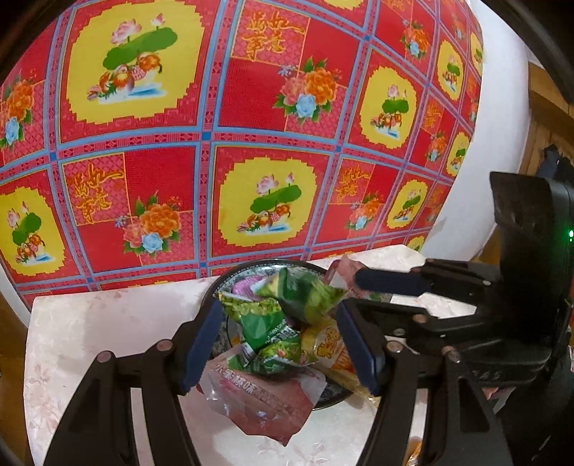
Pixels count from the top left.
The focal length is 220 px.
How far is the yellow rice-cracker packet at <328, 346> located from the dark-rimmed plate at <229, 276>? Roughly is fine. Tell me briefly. Roughly 129 mm in a straight line.
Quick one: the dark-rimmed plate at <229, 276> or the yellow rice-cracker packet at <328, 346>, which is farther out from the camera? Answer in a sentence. The dark-rimmed plate is the farther one.
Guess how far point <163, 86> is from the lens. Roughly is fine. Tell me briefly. Close to 124 mm.
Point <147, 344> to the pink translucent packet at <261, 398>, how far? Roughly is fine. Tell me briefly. 124 mm or so.
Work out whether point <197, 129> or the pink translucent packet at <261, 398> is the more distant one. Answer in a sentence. Point <197, 129> is further away.
